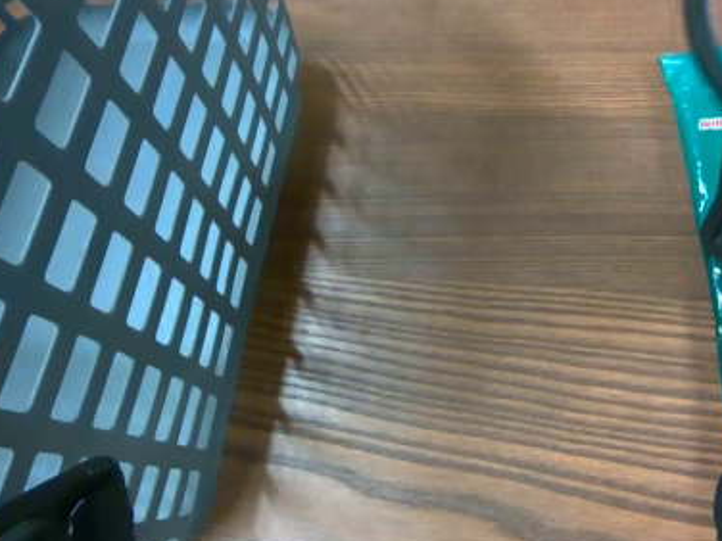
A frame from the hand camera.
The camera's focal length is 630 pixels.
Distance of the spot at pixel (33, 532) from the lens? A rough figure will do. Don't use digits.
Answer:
Eight centimetres.
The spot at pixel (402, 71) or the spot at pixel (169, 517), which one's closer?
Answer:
The spot at pixel (169, 517).
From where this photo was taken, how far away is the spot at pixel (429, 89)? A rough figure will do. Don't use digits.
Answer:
Forty-two centimetres.
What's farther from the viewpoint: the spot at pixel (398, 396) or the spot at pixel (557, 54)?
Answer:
The spot at pixel (557, 54).
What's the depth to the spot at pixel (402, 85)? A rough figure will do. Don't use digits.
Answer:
Forty-three centimetres.
